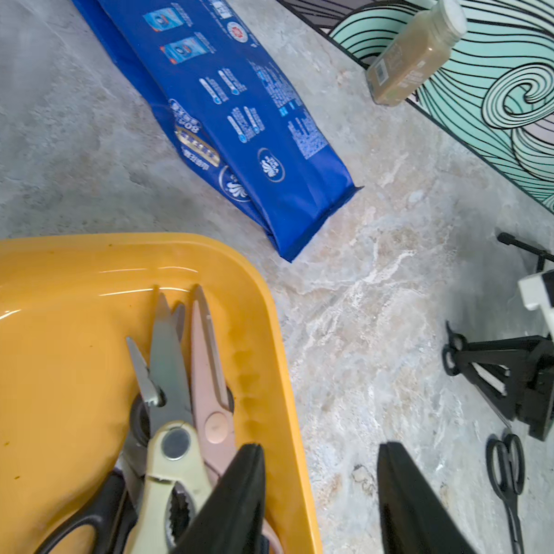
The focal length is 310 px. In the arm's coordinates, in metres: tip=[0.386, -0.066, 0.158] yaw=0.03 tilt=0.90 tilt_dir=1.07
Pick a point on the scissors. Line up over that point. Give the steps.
Scissors: at (212, 397)
Spot straight below the gripper: (215, 415)
Error right in the image ≈ -0.003 m
Error up in the image ≈ 0.010 m
Image right, in the arm's axes = (cos(yaw), sin(yaw)) = (cos(0.03), sin(0.03)) = (1.000, 0.030)
Image up, in the arm's axes = (-sin(yaw), cos(yaw)) = (-0.030, 1.000)
Move = error right · image right + error up · image up = -0.003 · (1.000, 0.030) + 0.010 · (-0.030, 1.000) = (-0.003, 0.010) m
New position = tip + move = (0.386, -0.066) + (-0.003, 0.010) = (0.383, -0.056) m
Distance to move = √((-0.003)² + 0.010²) = 0.010 m
Lined up already (within 0.02 m)? 0.010 < 0.02, so yes
